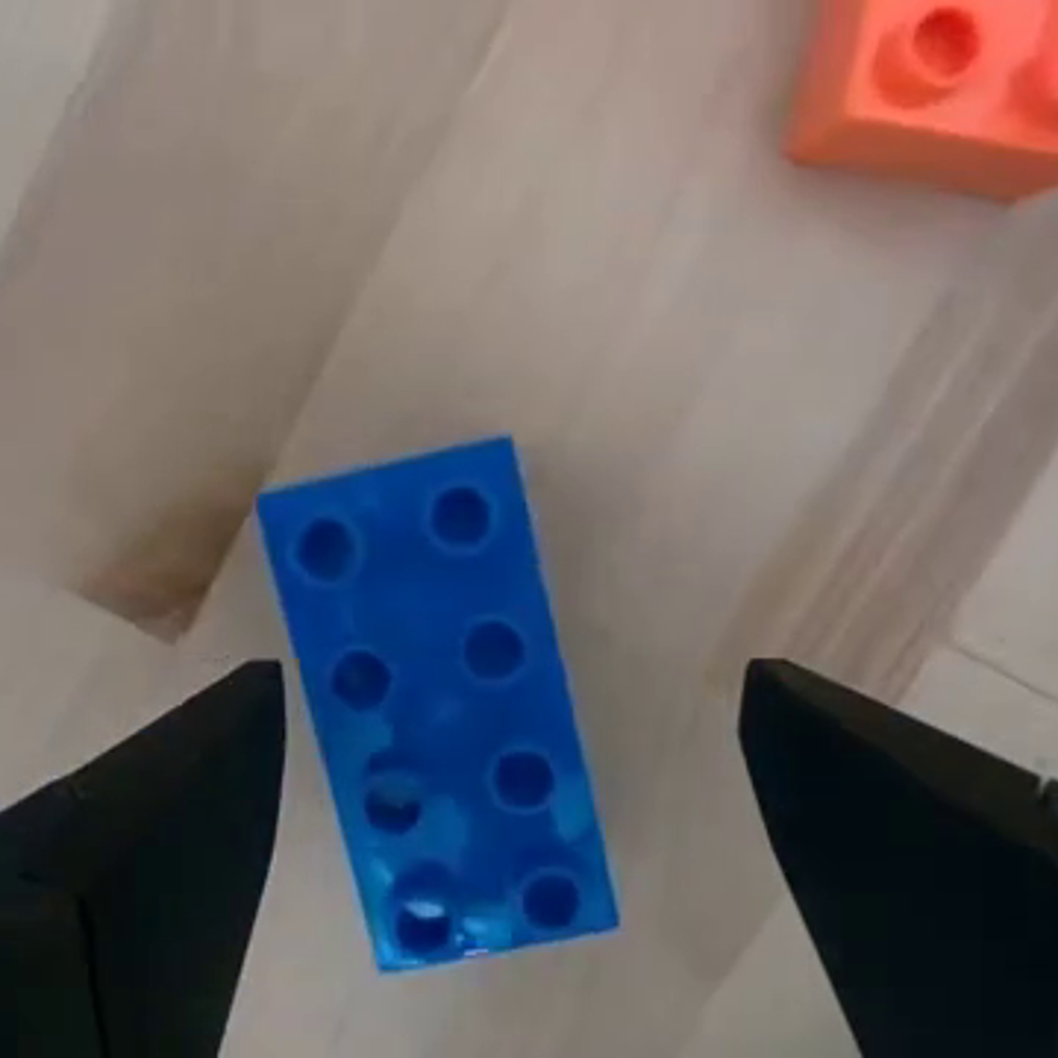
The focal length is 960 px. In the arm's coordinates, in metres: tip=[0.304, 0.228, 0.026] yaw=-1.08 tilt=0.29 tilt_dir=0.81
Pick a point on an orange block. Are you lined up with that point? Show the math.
Orange block: pixel (968, 92)
Going straight down, the gripper lands at: (515, 683)
Offset right in the picture ≈ 0.052 m
Offset up in the picture ≈ 0.070 m
Picture right, in the arm's axes = (cos(yaw), sin(yaw)) = (cos(-1.08), sin(-1.08)) = (0.471, -0.882)
Picture up, in the arm's axes = (-sin(yaw), cos(yaw)) = (0.882, 0.471)
Move = offset right * picture right + offset up * picture up = 0.052 * (0.471, -0.882) + 0.070 * (0.882, 0.471) = (0.086, -0.013) m
Goal = tip + move = (0.304, 0.228) + (0.086, -0.013) = (0.390, 0.215) m
Length of the move = sqrt(0.086^2 + (-0.013)^2) = 0.087 m
Lined up (within 0.02 m)? 0.087 >= 0.02, so no
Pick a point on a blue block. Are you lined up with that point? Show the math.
Blue block: pixel (401, 539)
Going straight down, the gripper lands at: (515, 683)
Offset right in the picture ≈ -0.014 m
Offset up in the picture ≈ 0.018 m
Picture right, in the arm's axes = (cos(yaw), sin(yaw)) = (cos(-1.08), sin(-1.08)) = (0.471, -0.882)
Picture up, in the arm's axes = (-sin(yaw), cos(yaw)) = (0.882, 0.471)
Move = offset right * picture right + offset up * picture up = -0.014 * (0.471, -0.882) + 0.018 * (0.882, 0.471) = (0.009, 0.021) m
Goal = tip + move = (0.304, 0.228) + (0.009, 0.021) = (0.313, 0.249) m
Length of the move = sqrt(0.009^2 + 0.021^2) = 0.023 m
Lined up (within 0.02 m)? 0.023 >= 0.02, so no
